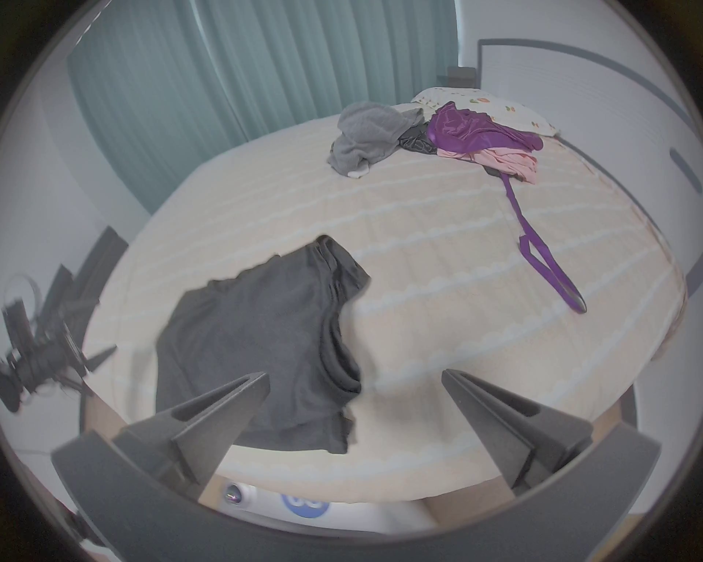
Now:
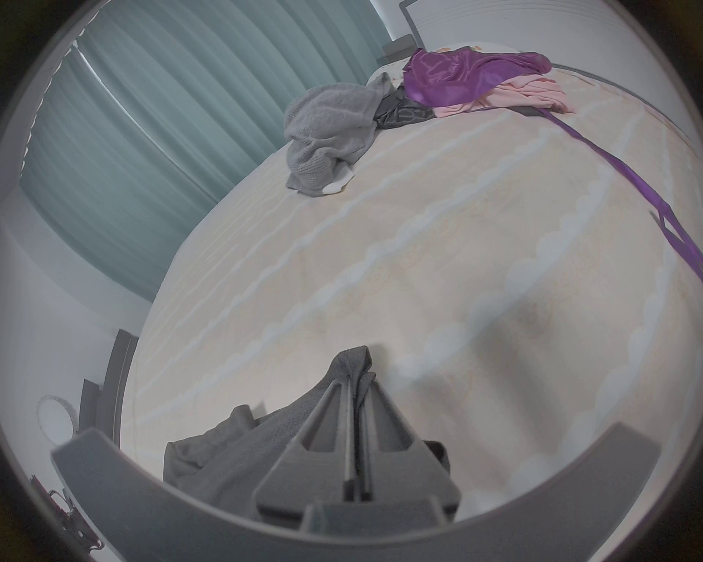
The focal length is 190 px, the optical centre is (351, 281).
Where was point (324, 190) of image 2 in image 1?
[348, 173]
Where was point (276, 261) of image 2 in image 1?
[308, 201]
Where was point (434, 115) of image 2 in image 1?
[435, 153]
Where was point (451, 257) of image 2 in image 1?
[391, 223]
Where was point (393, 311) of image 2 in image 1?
[360, 233]
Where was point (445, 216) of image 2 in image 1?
[398, 208]
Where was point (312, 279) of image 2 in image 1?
[328, 214]
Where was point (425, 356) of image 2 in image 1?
[365, 249]
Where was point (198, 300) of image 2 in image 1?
[235, 209]
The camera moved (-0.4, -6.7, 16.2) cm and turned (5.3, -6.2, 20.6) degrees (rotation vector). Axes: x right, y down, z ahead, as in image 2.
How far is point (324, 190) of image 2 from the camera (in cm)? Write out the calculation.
Match in image 1: (348, 173)
Lens distortion: too large to triangulate
Estimated depth ≈ 22.1 cm
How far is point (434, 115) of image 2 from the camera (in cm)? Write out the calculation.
Match in image 1: (435, 153)
Lens distortion: too large to triangulate
Estimated depth ≈ 22.8 cm
